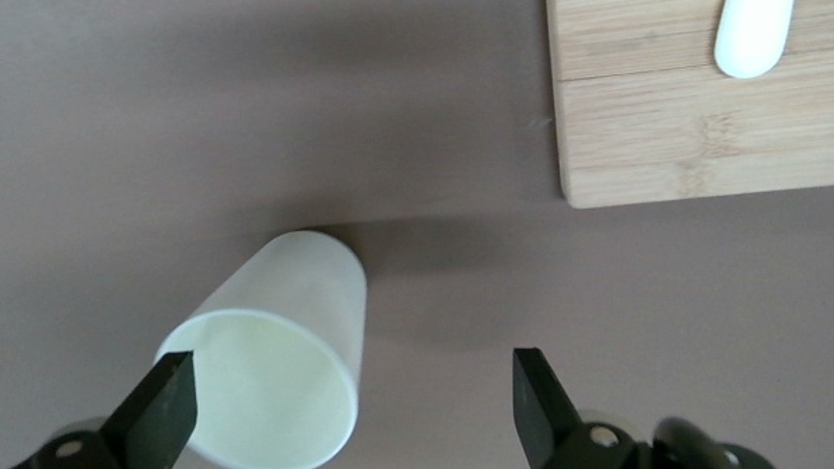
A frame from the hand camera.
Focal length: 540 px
**Q: lateral offset of the cup from the end effector's fingertips.
a: right: 0.04 meters
b: left: 0.04 meters**
b

**how far do the fingers have to go forward to get to the cup
a: 0.09 meters
b: 0.16 meters**
a

